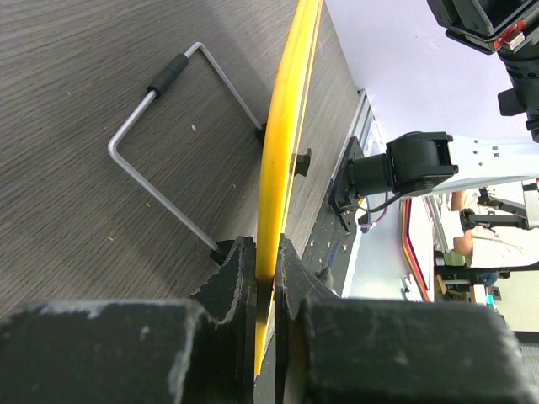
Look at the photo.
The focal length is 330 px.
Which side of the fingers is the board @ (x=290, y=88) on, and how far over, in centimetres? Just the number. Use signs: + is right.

+0.8

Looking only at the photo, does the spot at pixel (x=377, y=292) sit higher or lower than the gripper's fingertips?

lower

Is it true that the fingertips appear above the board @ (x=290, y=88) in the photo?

no

